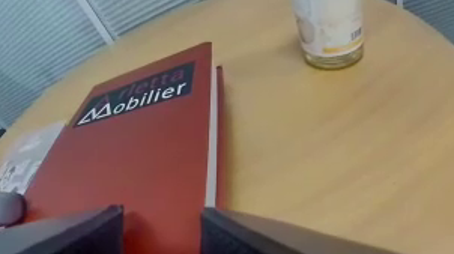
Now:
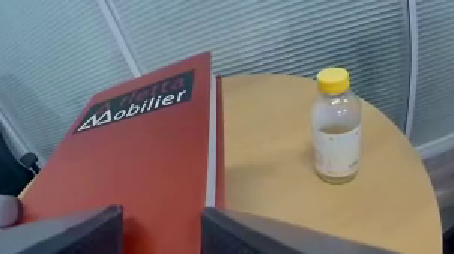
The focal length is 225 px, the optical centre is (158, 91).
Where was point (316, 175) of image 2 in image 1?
[307, 63]
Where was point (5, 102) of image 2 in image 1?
out of view
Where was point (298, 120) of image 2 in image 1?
[275, 20]
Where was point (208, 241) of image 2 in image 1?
on the gripper
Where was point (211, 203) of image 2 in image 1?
on the gripper
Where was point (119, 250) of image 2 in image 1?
on the gripper
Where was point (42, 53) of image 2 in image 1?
out of view
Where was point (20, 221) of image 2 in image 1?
on the gripper
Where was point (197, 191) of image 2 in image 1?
on the gripper
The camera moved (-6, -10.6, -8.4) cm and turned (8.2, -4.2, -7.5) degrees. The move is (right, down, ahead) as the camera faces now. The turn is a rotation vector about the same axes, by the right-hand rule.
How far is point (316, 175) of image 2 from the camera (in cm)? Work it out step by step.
Same point in image 1: (307, 63)
Lens distortion: too large to triangulate
Depth by eye ≈ 30.6 cm
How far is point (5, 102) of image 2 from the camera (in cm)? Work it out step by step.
Same point in image 1: out of view, so can't triangulate
Depth by eye ≈ 126.0 cm
